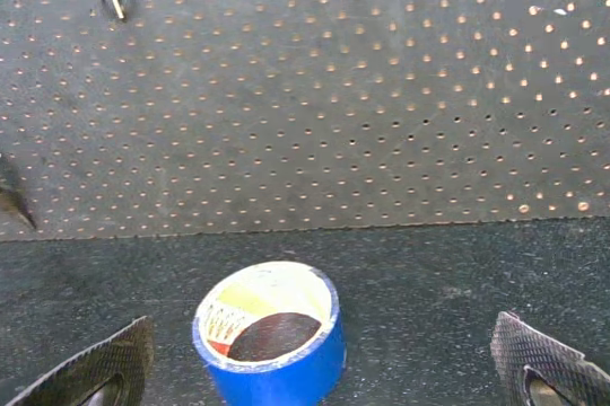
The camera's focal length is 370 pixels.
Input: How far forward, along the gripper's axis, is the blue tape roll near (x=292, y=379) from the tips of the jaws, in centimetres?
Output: roughly 6.2 cm
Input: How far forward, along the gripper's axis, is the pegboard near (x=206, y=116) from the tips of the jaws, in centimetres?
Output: roughly 25.7 cm
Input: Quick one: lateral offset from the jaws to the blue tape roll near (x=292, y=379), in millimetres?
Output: left by 19 mm
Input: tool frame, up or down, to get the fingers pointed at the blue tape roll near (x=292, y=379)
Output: down
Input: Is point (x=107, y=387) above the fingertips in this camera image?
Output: no
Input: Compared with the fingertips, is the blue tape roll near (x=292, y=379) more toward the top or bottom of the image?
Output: bottom
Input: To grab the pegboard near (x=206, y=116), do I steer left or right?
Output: left
